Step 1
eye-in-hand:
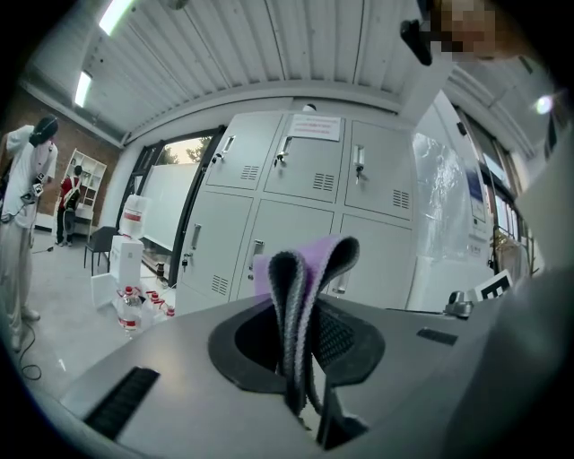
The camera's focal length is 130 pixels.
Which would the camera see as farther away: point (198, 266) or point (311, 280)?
Point (198, 266)
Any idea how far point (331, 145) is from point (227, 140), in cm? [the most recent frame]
48.4 centimetres
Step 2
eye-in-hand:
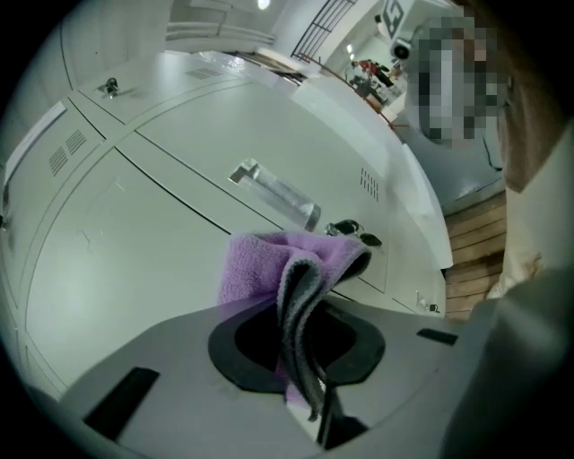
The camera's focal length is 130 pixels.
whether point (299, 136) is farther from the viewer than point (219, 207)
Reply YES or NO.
YES
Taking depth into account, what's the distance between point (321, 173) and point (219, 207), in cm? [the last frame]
14.8 centimetres
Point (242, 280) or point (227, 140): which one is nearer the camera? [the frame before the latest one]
Point (242, 280)
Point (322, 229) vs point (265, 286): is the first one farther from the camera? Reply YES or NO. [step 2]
YES
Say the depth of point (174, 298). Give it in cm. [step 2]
7.4 centimetres
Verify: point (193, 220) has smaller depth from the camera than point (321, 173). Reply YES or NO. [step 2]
YES
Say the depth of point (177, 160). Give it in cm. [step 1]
168.1 centimetres
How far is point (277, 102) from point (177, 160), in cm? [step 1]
179.0 centimetres
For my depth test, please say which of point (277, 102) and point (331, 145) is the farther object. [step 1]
Point (277, 102)
